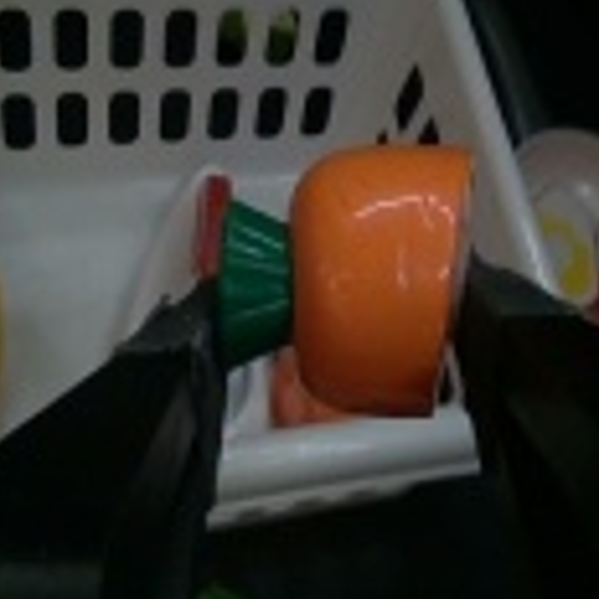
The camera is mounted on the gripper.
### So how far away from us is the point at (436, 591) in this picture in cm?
about 36.4cm

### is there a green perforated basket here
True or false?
false

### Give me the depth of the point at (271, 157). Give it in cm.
about 43.3cm

